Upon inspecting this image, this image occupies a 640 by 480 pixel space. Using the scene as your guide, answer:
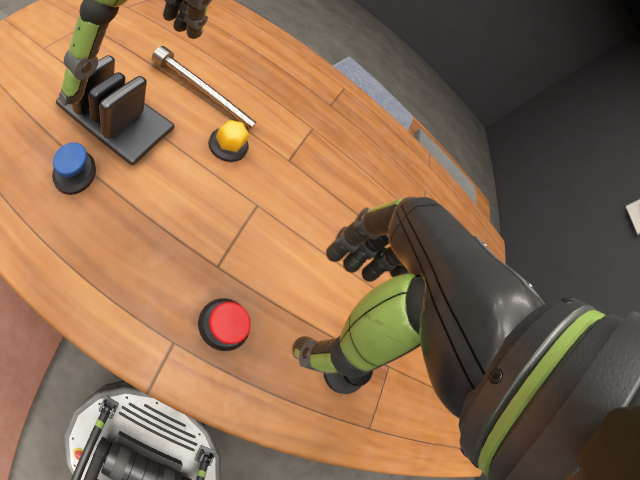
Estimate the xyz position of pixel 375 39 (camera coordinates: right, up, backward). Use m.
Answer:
(0.770, 2.781, -3.188)

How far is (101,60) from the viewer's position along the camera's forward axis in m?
0.286

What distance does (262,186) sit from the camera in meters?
0.491

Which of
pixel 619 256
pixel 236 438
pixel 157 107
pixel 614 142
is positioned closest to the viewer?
pixel 157 107

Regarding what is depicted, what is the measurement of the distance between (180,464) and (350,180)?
3.032 ft

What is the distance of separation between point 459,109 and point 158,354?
5.040m

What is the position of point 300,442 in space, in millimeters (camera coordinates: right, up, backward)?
(-31, -318, -364)

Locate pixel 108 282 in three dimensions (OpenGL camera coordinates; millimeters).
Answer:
(-285, -57, -304)

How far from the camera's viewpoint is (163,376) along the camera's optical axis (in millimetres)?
304

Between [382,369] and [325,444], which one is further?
[382,369]

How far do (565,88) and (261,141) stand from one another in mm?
5331

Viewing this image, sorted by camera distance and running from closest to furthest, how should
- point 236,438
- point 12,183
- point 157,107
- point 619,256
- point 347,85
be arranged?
1. point 12,183
2. point 157,107
3. point 347,85
4. point 236,438
5. point 619,256

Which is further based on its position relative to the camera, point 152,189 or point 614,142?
point 614,142

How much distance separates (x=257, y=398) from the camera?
1.183 feet

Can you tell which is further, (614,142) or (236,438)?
(614,142)

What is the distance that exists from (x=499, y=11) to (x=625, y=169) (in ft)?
10.407

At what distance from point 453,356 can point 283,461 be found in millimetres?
1319

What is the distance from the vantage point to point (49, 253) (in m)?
0.262

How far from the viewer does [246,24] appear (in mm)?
643

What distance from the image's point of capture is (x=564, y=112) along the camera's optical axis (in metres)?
2.805

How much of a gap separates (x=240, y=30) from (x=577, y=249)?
313.1 cm

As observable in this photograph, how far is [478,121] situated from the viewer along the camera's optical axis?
4484 millimetres

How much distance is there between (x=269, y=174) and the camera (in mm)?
508
